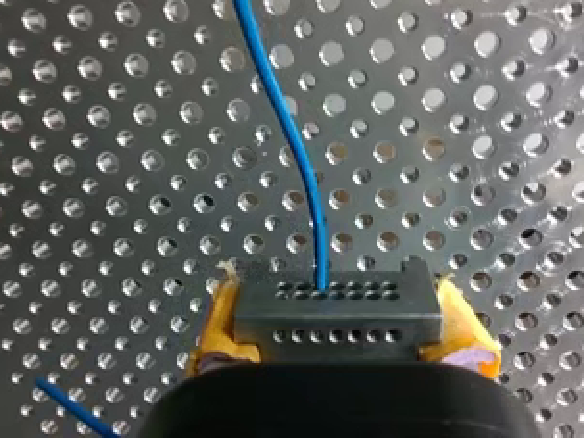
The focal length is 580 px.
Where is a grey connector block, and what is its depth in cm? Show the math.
Position in the image: (362, 321)
Endpoints: (234, 314), (438, 309)
Size in the image = √((438 − 234)² + (314 − 309)²) = 204 px
Real size ≈ 4.0 cm
Depth = focal length × real size ÷ size in the image = 580 × 4.0 ÷ 204 = 11.4 cm
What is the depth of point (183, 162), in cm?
24.9
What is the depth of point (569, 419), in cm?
27.6
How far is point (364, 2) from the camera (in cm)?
22.1
